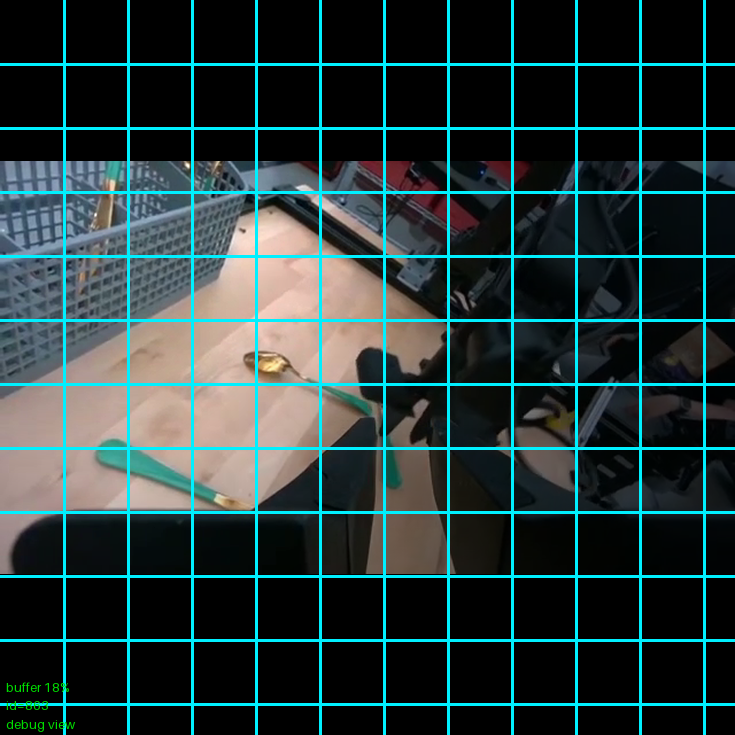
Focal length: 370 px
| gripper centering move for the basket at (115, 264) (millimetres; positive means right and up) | -224, 34 |
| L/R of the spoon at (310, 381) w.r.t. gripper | left |
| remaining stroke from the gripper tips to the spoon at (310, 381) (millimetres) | 326 |
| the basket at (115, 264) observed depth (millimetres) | 308 |
